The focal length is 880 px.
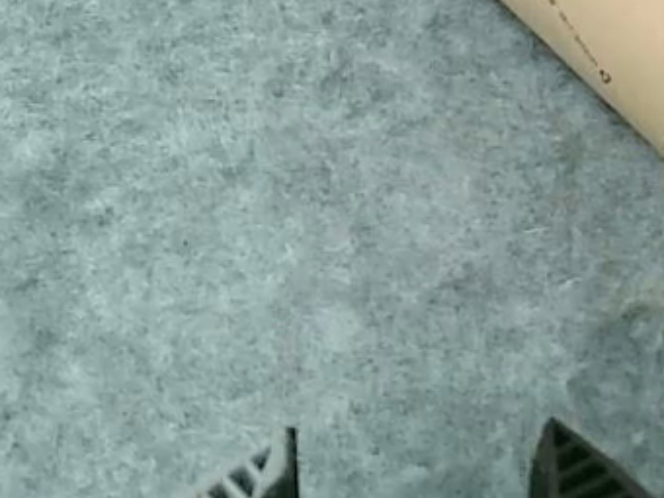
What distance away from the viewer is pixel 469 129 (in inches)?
7.92

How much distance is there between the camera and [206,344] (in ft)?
0.615

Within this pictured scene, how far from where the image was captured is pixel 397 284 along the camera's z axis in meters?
0.188

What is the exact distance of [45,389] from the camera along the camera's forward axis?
0.188 metres

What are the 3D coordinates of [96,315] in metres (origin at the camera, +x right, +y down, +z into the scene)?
(-0.051, 0.014, 0.193)

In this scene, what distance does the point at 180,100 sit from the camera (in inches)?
8.41

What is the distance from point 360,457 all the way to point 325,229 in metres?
0.051

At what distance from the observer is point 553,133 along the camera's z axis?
19.8 cm

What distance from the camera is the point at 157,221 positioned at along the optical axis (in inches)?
7.91

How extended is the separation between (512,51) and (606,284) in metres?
0.061

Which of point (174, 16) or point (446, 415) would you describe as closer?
point (446, 415)

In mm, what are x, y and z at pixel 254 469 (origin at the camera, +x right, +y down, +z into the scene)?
(-10, 29, 113)

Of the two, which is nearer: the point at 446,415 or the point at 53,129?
the point at 446,415

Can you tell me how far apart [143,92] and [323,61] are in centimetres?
4.3

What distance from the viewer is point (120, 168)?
0.208m

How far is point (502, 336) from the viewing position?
0.592 ft

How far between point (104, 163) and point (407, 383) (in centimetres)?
8.8

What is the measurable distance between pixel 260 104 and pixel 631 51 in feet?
0.277

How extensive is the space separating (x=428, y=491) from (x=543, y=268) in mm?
53

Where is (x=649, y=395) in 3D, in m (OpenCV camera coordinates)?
(0.064, 0.029, 0.172)
